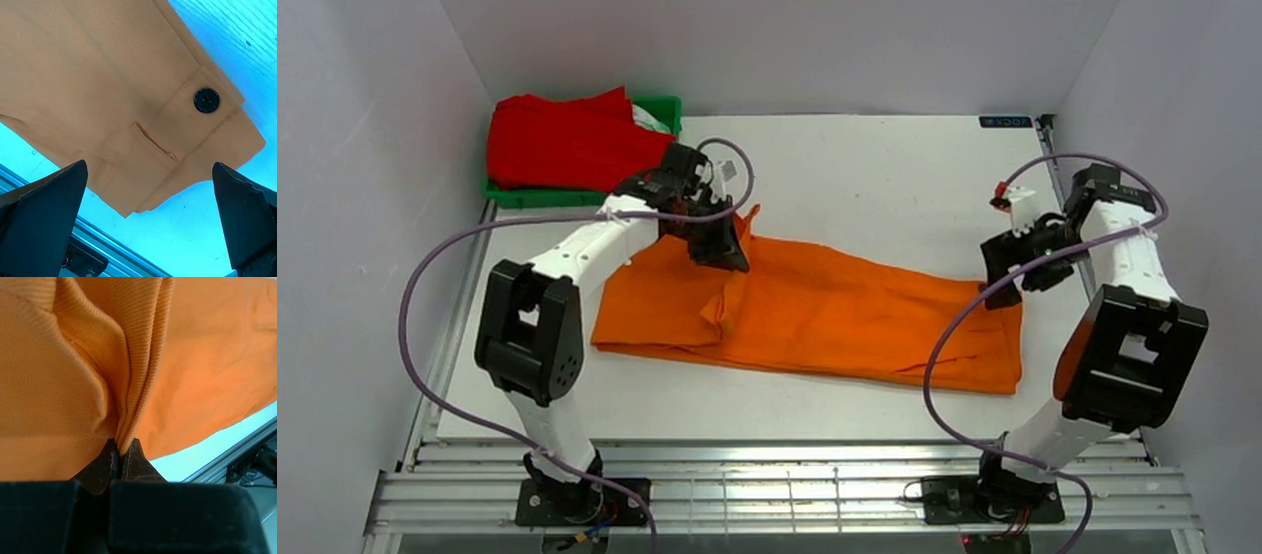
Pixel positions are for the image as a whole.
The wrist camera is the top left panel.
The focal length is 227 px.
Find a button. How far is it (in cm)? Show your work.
Position in the image: (206, 100)
Endpoints: (194, 100), (219, 100)
Size in the image = 219 - 194 = 25 px
True size ≈ 2.0 cm
Depth = focal length * true size / size in the image = 227 * 2.0 / 25 = 18.2 cm
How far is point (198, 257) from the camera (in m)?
0.312
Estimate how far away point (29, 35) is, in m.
0.209
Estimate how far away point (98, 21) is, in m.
0.172
